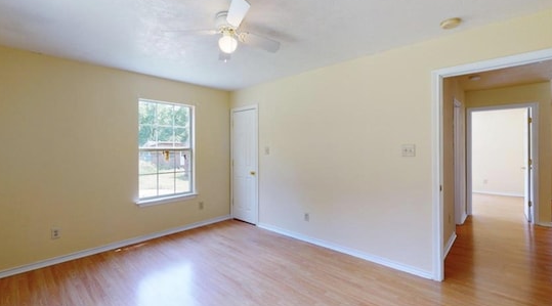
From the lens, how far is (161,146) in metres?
3.98

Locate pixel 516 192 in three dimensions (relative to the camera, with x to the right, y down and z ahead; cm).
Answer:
(617, 102, 728)

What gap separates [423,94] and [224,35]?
206 cm

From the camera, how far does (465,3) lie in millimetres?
2043

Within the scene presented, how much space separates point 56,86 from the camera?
114 inches

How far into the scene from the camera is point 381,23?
232cm

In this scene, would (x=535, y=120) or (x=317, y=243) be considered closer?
(x=317, y=243)

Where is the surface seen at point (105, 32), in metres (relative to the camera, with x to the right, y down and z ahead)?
(-1.55, -1.10, 2.29)

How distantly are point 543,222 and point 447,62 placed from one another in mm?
4006

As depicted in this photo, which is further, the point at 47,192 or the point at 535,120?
the point at 535,120

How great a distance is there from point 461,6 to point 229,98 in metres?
3.60

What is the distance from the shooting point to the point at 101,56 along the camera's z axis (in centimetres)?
290

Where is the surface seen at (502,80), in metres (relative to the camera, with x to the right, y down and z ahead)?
(3.52, -1.14, 4.39)

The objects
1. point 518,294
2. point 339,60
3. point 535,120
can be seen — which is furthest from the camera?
point 535,120

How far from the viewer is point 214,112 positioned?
4657 mm

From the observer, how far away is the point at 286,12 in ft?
6.81

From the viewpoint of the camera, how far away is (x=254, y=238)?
3869 mm

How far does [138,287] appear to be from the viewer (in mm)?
2474

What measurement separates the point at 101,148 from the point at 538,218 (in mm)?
6868

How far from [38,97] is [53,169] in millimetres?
815

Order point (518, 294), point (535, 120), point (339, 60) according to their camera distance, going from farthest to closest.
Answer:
1. point (535, 120)
2. point (339, 60)
3. point (518, 294)

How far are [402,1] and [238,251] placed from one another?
10.2 ft

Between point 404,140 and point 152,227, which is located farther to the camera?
point 152,227
